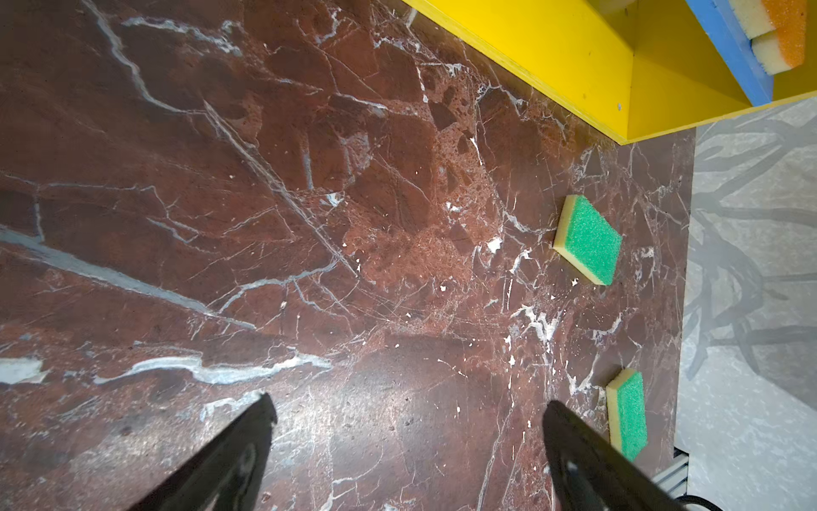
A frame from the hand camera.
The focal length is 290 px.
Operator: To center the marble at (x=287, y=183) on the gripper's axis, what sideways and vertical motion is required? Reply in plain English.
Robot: Shift 0.081m left and 0.040m up.
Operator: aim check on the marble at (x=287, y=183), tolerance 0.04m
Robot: no
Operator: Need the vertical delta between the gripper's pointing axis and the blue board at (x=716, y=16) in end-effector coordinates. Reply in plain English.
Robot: Go 0.141m up.
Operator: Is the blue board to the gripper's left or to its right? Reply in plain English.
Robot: I'm going with right.
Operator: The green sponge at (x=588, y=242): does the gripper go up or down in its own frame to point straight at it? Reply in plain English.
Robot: You'd move down.
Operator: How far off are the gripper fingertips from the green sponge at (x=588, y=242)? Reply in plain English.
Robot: About 0.351m from the green sponge at (x=588, y=242).
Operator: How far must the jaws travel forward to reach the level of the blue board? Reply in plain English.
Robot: About 0.209m, forward only.
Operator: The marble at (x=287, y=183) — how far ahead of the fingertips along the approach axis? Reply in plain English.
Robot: Around 0.133m forward.
